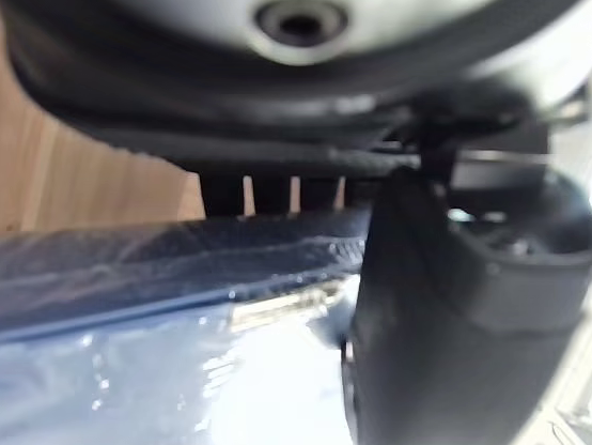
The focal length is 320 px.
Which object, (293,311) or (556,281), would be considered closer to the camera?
(556,281)

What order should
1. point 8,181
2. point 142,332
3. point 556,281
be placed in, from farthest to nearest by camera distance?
point 8,181, point 142,332, point 556,281

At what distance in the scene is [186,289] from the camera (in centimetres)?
7.5

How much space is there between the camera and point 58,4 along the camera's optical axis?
0.132 feet

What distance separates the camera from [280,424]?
0.096 m

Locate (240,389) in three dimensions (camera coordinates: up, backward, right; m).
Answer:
(-0.046, -0.085, -0.015)

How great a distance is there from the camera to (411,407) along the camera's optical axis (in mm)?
63

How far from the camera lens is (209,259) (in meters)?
0.083

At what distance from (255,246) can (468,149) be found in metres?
0.056

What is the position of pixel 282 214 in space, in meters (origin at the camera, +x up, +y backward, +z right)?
(0.002, -0.103, -0.004)

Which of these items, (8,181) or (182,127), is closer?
(182,127)

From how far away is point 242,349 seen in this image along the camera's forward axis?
81 mm

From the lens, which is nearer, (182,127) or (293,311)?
(182,127)

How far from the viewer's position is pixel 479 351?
0.178 ft

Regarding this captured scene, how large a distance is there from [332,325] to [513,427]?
4.4 centimetres

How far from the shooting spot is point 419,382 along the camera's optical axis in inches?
2.35

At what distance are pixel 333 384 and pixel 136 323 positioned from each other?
2.33 inches

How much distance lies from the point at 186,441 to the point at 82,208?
0.308 m

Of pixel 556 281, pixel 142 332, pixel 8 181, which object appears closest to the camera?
pixel 556 281

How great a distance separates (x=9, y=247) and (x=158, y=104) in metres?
0.059

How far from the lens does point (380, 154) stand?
6.7 cm

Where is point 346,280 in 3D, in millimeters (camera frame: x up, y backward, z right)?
(-16, -83, 13)

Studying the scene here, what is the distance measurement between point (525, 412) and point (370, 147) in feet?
0.206
